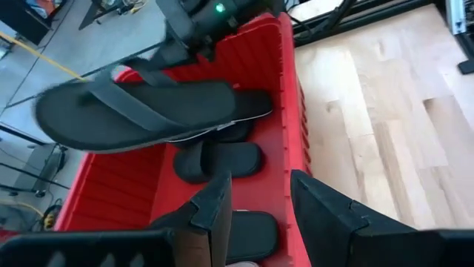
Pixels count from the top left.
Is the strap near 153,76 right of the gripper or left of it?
left
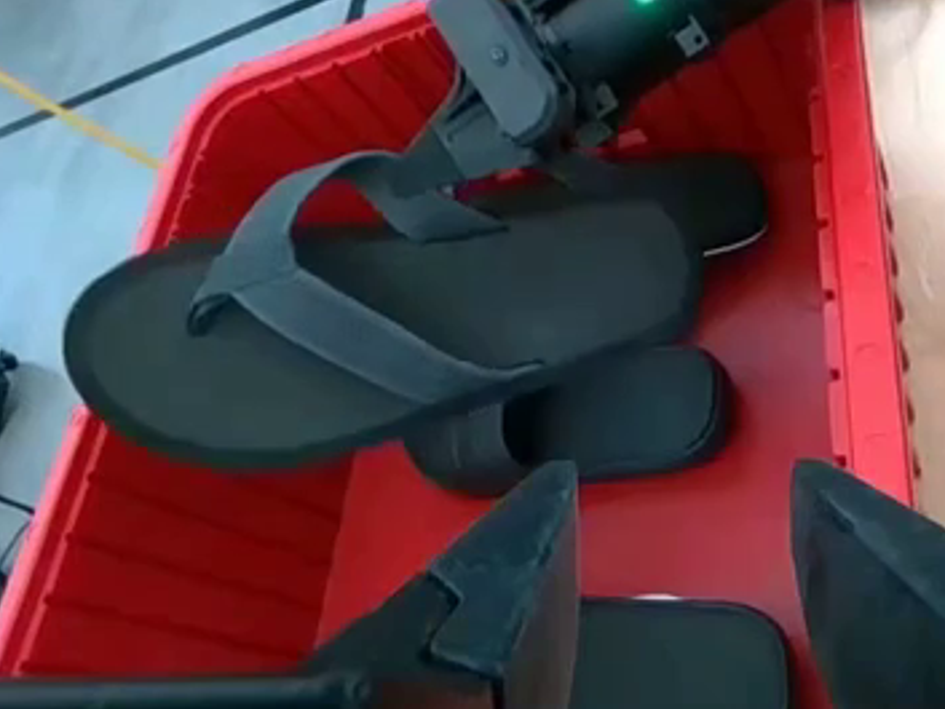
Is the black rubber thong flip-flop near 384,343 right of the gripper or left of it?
left
